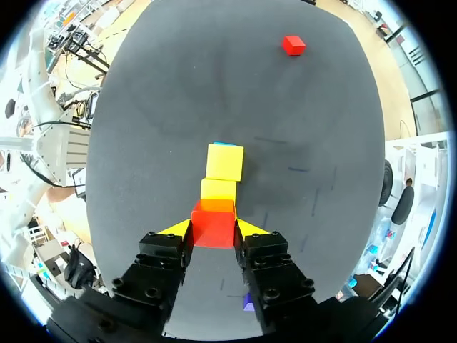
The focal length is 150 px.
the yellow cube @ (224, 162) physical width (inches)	1.2
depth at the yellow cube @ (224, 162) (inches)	5.1
